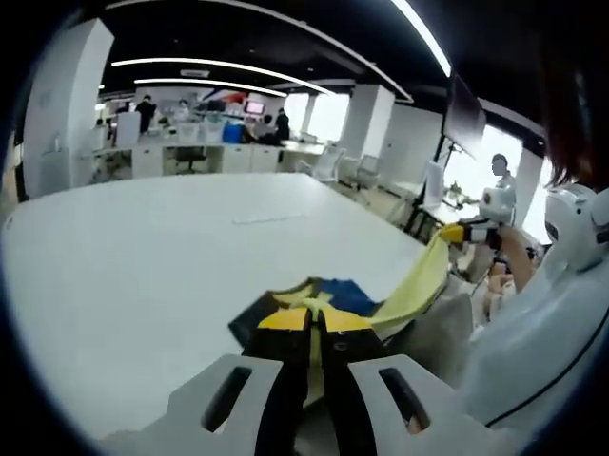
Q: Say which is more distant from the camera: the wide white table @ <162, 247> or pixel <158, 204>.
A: pixel <158, 204>
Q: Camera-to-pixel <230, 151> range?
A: ~7.4 feet
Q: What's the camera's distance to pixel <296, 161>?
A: ~10.9 feet
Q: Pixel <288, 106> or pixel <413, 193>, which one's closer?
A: pixel <413, 193>
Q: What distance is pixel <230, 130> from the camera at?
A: ~7.4 feet
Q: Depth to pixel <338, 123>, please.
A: ~17.6 feet
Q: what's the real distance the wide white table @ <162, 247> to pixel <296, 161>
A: ~10.1 feet
